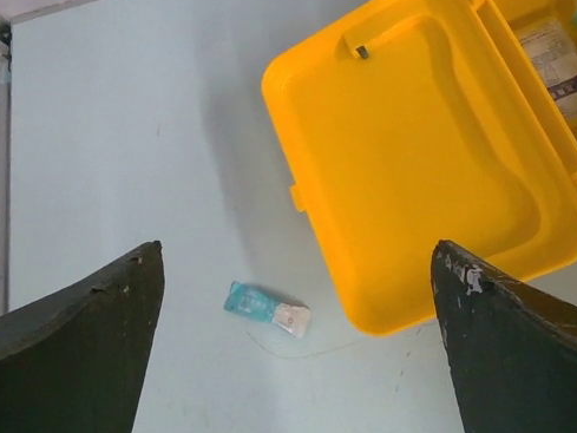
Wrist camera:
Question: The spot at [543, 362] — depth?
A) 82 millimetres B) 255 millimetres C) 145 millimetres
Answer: A

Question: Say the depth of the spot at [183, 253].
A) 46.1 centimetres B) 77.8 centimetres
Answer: A

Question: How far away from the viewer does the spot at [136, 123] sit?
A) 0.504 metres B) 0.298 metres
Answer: A

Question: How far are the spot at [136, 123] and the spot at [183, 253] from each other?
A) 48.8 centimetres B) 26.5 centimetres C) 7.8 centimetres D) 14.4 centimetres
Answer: D

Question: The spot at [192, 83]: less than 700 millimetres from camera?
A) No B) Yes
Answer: B

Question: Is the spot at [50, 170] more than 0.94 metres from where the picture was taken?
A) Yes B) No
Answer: B

